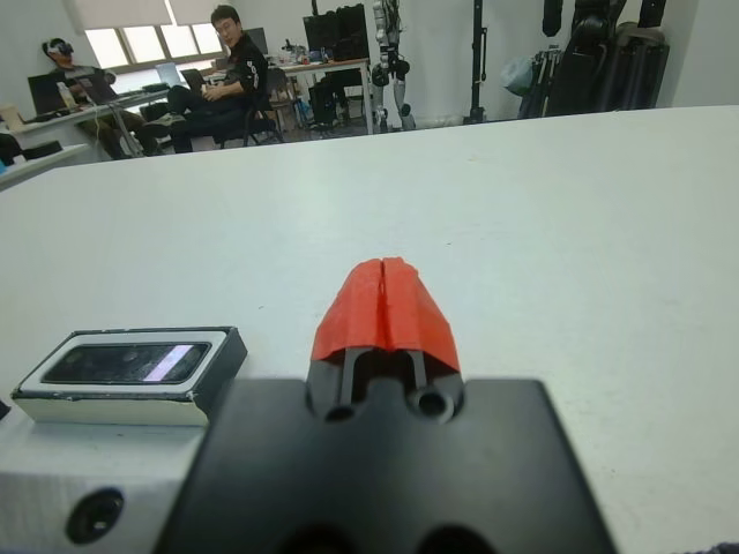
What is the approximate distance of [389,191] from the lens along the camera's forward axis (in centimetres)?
38.5

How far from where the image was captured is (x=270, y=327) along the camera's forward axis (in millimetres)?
217

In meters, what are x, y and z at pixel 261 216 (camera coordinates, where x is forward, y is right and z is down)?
(0.366, -0.127, -0.088)

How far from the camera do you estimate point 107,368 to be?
17.3 cm

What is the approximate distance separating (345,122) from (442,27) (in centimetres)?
122.2

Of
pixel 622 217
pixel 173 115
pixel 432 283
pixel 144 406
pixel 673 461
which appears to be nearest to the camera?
pixel 673 461

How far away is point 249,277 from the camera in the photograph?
0.269 metres

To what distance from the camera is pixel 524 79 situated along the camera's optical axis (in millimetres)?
2521

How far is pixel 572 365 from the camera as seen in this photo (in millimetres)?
167

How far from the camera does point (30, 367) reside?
211 millimetres

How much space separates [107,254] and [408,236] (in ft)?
0.960

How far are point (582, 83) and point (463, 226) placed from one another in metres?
1.979

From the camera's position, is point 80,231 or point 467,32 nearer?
point 80,231

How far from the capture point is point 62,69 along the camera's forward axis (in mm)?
2320

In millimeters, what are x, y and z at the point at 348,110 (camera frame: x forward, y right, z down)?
(3401, -323, -1867)

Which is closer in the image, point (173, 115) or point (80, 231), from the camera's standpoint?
point (80, 231)

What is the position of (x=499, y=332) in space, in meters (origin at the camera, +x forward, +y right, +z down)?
(0.190, 0.065, 0.019)

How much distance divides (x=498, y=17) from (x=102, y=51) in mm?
3373

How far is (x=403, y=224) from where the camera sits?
31.5cm

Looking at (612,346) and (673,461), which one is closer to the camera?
(673,461)

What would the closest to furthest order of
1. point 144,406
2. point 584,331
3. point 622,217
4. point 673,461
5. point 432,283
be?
point 673,461
point 144,406
point 584,331
point 432,283
point 622,217

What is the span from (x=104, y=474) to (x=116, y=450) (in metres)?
0.011

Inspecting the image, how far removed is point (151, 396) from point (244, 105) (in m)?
2.873
